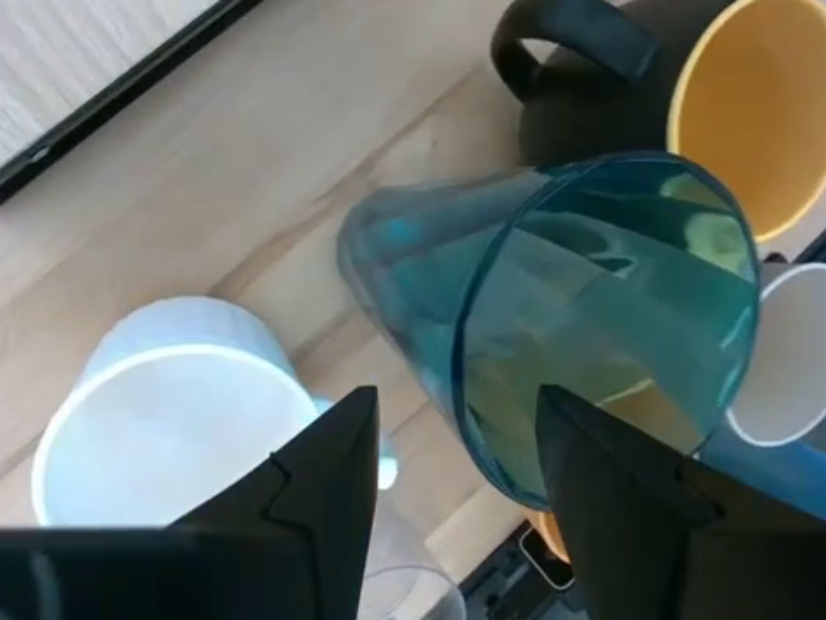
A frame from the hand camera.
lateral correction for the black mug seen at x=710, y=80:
Right.
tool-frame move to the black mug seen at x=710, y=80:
Right 5 in, up 3 in, forward 6 in.
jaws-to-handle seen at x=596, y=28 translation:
Right 2 in, up 3 in, forward 4 in.
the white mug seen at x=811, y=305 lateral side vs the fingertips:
Right.
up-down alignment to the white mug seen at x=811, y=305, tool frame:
Down 1 in.
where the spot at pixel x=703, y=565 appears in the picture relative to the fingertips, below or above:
Below.
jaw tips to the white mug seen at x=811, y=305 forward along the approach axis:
6 in.
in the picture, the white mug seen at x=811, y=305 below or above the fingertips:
Above.
